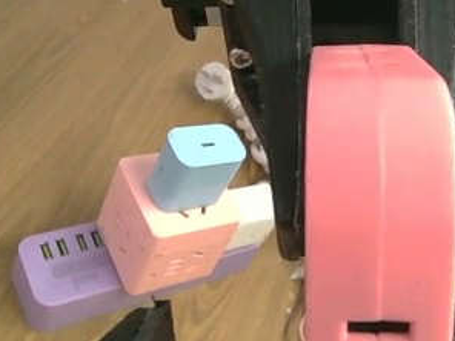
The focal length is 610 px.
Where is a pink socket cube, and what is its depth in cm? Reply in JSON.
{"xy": [160, 251], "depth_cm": 33.4}
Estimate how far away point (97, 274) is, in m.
0.358
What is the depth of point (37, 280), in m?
0.340
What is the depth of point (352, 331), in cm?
7.0
